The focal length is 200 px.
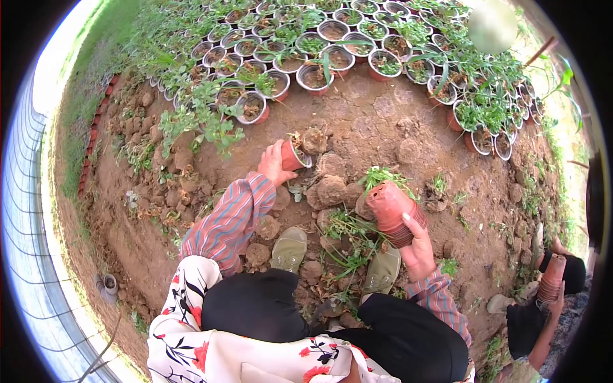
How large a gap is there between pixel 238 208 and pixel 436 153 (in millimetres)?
569

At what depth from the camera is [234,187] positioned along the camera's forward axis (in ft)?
1.368

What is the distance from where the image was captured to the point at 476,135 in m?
0.416

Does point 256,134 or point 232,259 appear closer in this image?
point 232,259

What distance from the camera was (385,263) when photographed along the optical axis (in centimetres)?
48.2

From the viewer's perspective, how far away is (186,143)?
60.7cm

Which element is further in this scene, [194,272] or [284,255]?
[284,255]

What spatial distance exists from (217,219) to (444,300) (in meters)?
0.459

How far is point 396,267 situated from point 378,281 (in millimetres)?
69

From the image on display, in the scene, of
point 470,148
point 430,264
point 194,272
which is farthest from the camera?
point 470,148

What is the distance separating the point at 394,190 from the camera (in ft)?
1.161

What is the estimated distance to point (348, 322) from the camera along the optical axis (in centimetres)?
50.4

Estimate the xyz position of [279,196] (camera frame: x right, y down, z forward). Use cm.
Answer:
(-6.3, -1.6, 53.4)

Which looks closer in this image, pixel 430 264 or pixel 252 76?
pixel 430 264

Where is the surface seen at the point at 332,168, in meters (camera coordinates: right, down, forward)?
(0.074, -0.088, 0.493)

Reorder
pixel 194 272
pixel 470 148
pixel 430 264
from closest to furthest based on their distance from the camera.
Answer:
pixel 194 272, pixel 430 264, pixel 470 148

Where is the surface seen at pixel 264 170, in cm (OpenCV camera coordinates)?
(-9.2, -7.8, 45.8)

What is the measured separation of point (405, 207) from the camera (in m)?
0.350

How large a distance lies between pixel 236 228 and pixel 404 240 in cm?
33.1

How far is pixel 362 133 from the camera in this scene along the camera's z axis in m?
0.522

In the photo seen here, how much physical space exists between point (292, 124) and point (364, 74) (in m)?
0.277

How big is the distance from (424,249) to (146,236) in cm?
108.9

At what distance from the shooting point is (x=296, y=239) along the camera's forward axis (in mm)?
549
